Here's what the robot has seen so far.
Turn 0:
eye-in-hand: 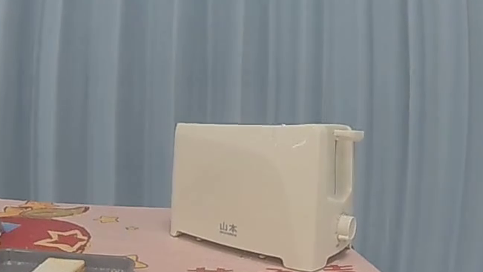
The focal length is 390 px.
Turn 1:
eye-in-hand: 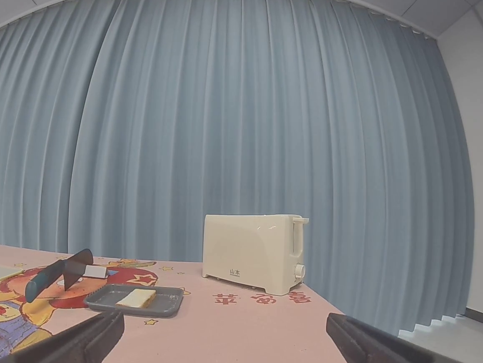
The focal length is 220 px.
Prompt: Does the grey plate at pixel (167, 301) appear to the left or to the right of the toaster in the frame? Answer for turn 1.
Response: left

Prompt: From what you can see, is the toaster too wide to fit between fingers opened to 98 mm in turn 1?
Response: Yes.

